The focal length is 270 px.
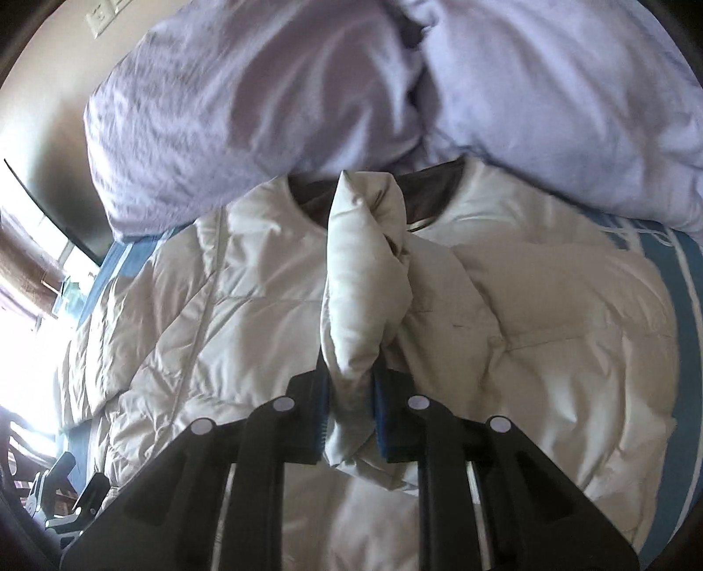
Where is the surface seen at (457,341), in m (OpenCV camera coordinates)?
(0.054, 0.028, 0.126)

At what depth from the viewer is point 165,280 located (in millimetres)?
278

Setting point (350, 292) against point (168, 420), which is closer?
point (350, 292)

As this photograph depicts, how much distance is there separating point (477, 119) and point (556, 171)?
93mm

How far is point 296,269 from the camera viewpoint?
0.236 m

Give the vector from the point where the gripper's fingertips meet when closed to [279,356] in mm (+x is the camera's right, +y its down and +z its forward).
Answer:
(-55, 18, 68)

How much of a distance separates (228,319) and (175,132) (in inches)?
9.67

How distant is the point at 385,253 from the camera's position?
10.5 cm

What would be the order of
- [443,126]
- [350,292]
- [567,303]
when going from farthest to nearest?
1. [443,126]
2. [567,303]
3. [350,292]

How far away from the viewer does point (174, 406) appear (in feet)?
0.594

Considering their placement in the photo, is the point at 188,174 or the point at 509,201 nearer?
the point at 509,201

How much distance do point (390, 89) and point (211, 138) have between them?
20.5cm

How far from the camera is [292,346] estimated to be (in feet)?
0.658

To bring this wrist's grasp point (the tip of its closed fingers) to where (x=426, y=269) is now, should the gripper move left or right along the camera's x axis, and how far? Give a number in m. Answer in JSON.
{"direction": "right", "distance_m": 0.041}

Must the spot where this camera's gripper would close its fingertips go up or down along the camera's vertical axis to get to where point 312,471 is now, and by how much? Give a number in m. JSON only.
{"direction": "down", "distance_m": 0.082}

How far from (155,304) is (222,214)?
140mm

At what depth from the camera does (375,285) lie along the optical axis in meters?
0.101

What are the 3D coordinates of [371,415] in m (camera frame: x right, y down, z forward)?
(0.009, 0.051, 0.098)

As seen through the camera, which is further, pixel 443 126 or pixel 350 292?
pixel 443 126

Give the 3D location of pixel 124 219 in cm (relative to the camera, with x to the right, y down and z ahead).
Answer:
(-41.5, -12.2, 35.9)

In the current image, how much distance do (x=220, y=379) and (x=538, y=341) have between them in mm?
229

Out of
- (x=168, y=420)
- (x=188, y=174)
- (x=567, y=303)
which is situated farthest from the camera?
(x=188, y=174)

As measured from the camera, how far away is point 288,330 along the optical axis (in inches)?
8.24

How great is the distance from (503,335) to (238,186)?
312 mm

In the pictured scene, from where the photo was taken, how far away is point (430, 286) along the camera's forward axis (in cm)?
13.7

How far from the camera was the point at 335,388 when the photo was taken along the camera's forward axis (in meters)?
0.095

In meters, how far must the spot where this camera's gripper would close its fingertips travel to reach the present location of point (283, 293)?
0.118
